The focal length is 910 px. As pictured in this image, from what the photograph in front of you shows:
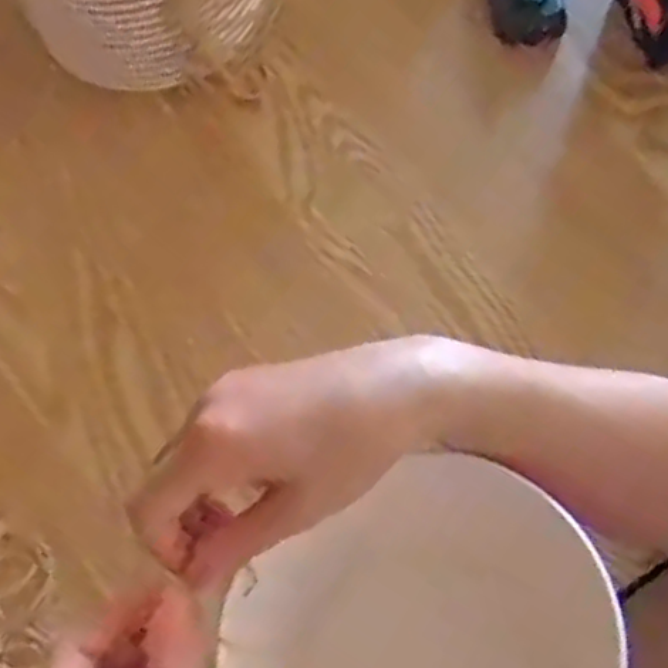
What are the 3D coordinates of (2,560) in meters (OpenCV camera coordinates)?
(-0.179, 0.123, 0.516)

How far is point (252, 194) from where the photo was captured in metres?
0.600

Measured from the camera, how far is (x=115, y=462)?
1.769 feet

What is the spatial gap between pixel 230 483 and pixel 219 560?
0.094ft

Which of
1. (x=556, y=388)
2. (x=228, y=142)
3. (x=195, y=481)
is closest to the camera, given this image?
(x=195, y=481)

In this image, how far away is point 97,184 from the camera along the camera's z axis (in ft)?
2.052

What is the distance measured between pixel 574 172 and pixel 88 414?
34.0cm

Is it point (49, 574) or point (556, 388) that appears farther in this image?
point (49, 574)

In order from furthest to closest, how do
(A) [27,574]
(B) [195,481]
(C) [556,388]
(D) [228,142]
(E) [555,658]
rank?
(D) [228,142]
(A) [27,574]
(E) [555,658]
(C) [556,388]
(B) [195,481]

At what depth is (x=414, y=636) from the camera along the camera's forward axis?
1.575ft

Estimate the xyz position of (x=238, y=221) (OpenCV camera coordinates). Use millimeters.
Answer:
(-60, -72, 595)

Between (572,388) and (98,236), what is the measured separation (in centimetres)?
34.3

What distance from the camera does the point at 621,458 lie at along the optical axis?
394mm

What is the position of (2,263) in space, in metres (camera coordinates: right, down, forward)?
(-0.208, -0.044, 0.603)

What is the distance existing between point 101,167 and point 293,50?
0.154 m

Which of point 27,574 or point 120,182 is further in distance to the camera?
point 120,182

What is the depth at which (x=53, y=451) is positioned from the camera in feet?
1.778

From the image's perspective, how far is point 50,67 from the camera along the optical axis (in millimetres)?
677

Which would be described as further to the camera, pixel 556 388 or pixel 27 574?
pixel 27 574

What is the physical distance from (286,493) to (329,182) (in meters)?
0.298

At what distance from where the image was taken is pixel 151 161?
626mm

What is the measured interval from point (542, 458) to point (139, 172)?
0.359m

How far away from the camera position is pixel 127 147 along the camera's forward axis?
2.085 feet
